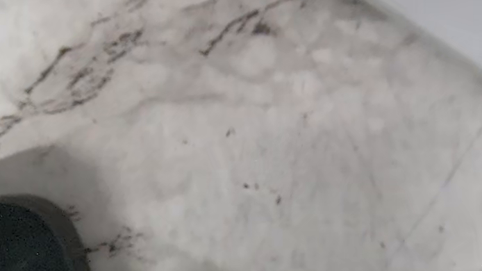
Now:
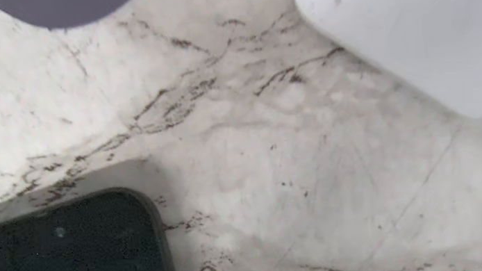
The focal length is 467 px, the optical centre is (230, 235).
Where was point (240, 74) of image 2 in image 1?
[179, 22]
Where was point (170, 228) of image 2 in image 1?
[88, 251]
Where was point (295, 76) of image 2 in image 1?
[260, 25]
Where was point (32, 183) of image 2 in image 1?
out of view
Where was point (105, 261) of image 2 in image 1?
out of view
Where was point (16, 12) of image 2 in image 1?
out of view
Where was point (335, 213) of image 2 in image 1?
[320, 227]
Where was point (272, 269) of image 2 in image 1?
out of view
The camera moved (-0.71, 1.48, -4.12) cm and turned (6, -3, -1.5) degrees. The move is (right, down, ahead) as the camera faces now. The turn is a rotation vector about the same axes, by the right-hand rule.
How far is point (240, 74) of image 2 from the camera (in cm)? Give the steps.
Match in image 1: (179, 22)
Lens distortion: small, but non-square pixels can throw off triangulation
Depth by eye ≈ 13.7 cm
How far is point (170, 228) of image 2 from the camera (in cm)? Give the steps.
Match in image 1: (88, 251)
Lens distortion: small
With the camera's turn undone = (88, 251) rotated by (-6, 3, 1.5) degrees = (112, 296)
Shift in y = 296 - 228 = 68 px
Pixels from centre = 296 - 235 = 61 px
Depth = (focal length · move down - pixels from centre · move ahead) / shift = (467 · 1.48 - 61 · (-4.12)) / 68 = (691.16 - (-251.32)) / 68 = 942.48 / 68 = 13.9 cm
